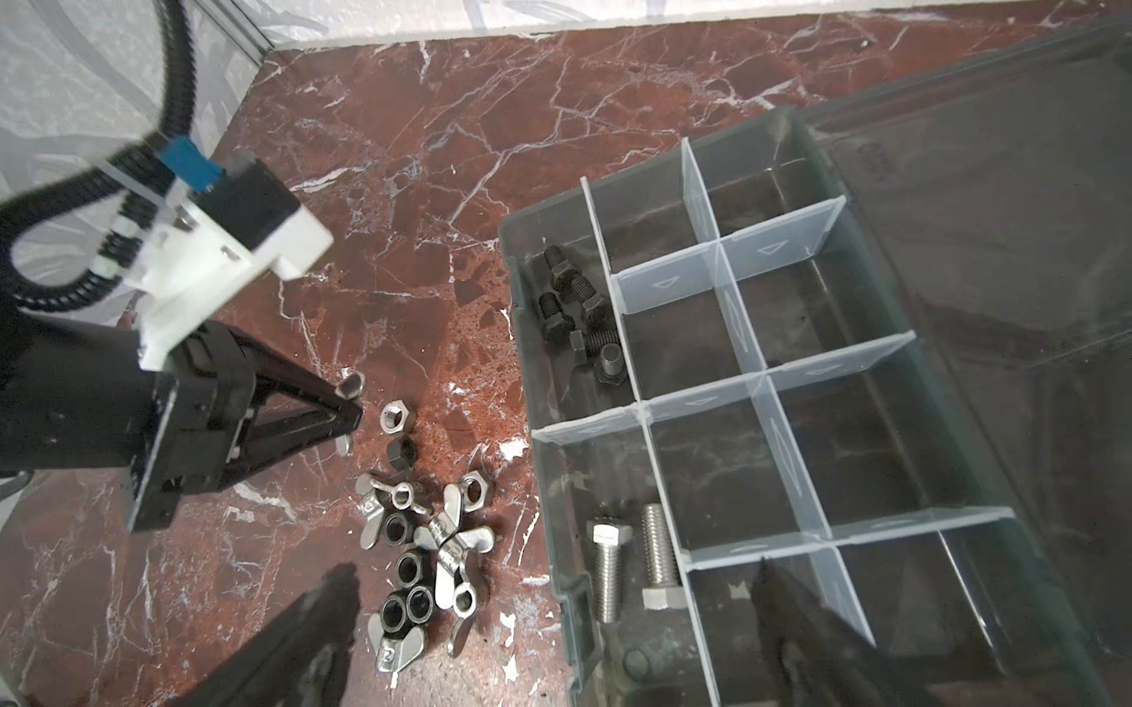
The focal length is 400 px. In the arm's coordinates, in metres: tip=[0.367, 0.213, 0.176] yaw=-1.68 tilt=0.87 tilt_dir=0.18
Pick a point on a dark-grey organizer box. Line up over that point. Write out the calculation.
Dark-grey organizer box: pixel (520, 342)
Going straight down, the gripper lands at: (634, 542)
Offset right in the image ~ -0.055 m
Offset up in the image ~ 0.109 m
Image right, in the arm's axes = (cos(yaw), sin(yaw)) = (cos(-1.68), sin(-1.68)) = (-0.109, -0.994)
Image up, in the arm's axes = (-sin(yaw), cos(yaw)) = (0.994, -0.109)
Move = offset right * image right + offset up * image up = -0.055 * (-0.109, -0.994) + 0.109 * (0.994, -0.109) = (0.114, 0.043) m
Target = tip + move = (0.367, 0.213) + (0.114, 0.043) = (0.481, 0.256) m
Distance to move = sqrt(0.114**2 + 0.043**2) = 0.122 m
Lined up before moving (within 0.02 m)? 0.122 >= 0.02, so no
